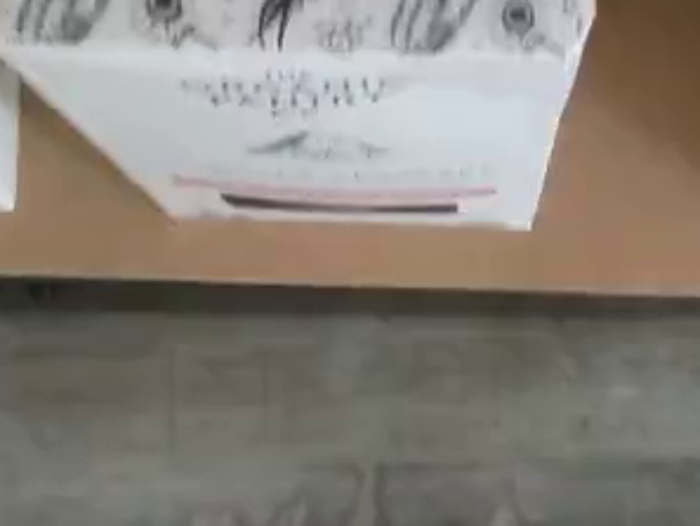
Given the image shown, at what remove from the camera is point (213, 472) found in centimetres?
52.8

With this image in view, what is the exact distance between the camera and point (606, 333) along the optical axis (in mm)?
529

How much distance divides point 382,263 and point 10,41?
19.4 cm

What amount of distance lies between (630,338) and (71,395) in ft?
0.690

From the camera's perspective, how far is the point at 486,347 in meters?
0.531

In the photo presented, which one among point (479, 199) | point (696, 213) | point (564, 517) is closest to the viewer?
point (479, 199)

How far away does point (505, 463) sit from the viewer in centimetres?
52.2

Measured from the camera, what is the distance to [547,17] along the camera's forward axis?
28.8 cm

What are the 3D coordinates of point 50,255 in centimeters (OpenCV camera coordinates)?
(-9.8, -0.2, 47.8)

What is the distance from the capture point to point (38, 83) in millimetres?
323

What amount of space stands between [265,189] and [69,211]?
0.096 metres

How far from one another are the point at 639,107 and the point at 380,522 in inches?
6.97

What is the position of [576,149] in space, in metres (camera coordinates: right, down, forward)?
(0.074, -0.037, 0.469)

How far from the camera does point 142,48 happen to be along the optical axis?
29.6cm

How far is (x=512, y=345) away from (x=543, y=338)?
0.47 inches

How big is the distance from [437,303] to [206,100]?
0.226m

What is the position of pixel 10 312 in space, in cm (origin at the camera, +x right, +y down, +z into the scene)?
(-12.6, 1.9, 54.3)

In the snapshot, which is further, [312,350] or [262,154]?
[312,350]

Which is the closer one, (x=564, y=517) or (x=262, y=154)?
(x=262, y=154)

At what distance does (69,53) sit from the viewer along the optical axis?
0.299 meters

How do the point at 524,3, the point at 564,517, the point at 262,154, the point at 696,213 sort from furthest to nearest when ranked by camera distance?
the point at 564,517 > the point at 696,213 > the point at 262,154 > the point at 524,3

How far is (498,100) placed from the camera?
0.320 metres

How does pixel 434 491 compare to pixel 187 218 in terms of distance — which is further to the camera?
pixel 434 491
